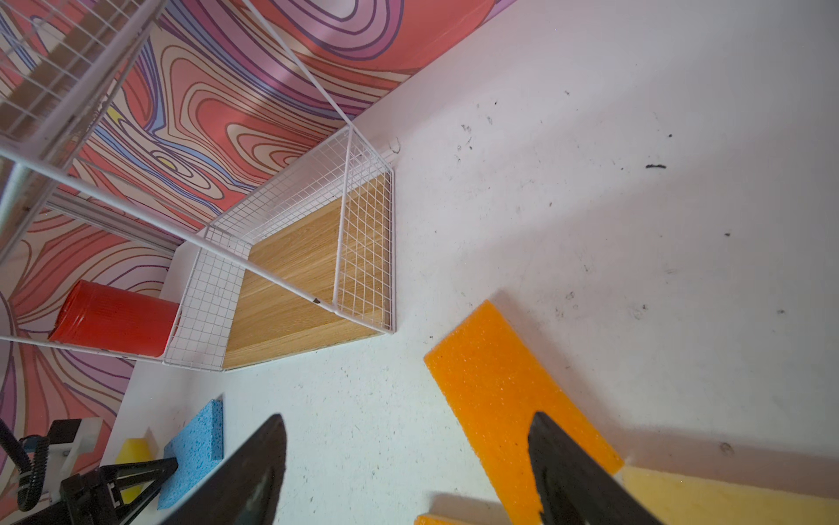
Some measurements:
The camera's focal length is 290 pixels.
end effector tip to the orange-and-pale-yellow foam sponge near (496, 385) distance ... 12.7 cm
the light blue sponge near (196, 445) approach depth from fingertips ... 18.3 cm
the light blue sponge near (196, 445) side relative to gripper (left/right) ... left
gripper line to the light blue sponge near (196, 445), vertical (wrist cam) ... down: 28.5 cm
